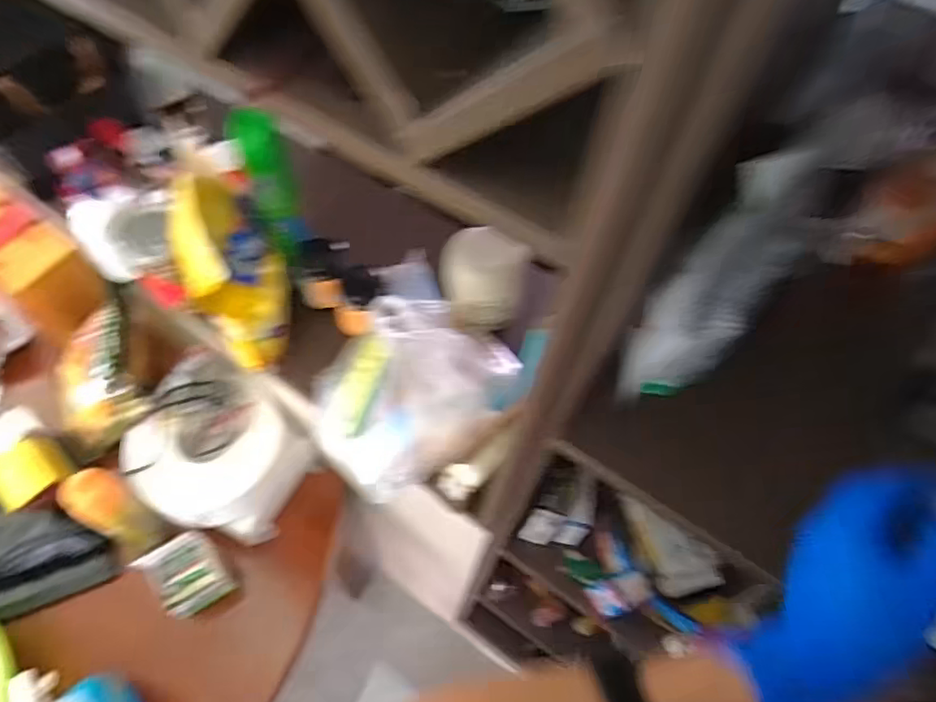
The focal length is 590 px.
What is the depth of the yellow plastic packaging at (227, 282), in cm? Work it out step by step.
Endpoints: (172, 179), (282, 356)
True size ≈ 27.0 cm
Apparent size = √((282 − 172)² + (356 − 179)²) = 208 px
Distance = focal length × true size ÷ apparent size = 590 × 27.0 ÷ 208 = 76.6 cm
